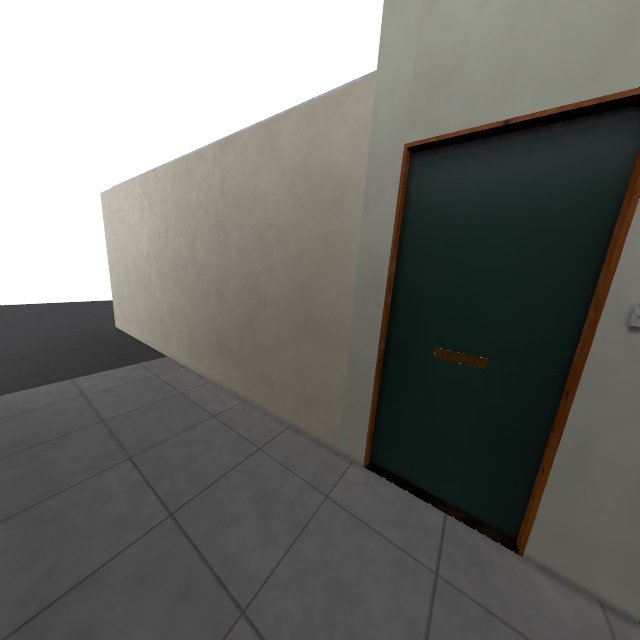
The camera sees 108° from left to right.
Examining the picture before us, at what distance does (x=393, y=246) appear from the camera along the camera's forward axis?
130.4 centimetres

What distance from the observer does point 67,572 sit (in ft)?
3.19

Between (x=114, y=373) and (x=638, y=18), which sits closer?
(x=638, y=18)

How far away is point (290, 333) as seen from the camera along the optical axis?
184.5cm

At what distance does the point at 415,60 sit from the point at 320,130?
1.898 ft

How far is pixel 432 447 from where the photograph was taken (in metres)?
1.40

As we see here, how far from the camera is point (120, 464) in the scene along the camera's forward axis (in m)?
1.50

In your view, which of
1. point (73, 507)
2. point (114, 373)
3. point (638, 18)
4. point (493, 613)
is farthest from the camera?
point (114, 373)

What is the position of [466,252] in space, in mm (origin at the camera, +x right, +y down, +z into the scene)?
(748, -345, 1176)

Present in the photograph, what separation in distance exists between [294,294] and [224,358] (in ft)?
3.98

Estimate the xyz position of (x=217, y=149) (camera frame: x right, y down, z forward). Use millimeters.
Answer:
(-918, -1526, 2063)

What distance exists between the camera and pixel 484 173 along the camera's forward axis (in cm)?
109.6

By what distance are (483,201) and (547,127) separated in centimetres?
31.9

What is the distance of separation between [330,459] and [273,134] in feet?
7.87

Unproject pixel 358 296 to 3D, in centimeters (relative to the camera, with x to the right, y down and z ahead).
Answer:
(24.5, -15.0, 146.6)

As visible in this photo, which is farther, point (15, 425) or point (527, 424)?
point (15, 425)

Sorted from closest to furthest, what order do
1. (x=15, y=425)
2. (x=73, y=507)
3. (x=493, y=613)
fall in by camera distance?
(x=493, y=613) → (x=73, y=507) → (x=15, y=425)

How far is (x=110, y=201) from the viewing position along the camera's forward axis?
3.75 m

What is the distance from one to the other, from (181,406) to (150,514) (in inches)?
40.64

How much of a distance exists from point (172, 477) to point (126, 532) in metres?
0.31

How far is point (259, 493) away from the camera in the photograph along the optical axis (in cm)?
137.3

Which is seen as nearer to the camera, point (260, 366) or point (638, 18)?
point (638, 18)

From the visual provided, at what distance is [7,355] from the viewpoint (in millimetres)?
2958
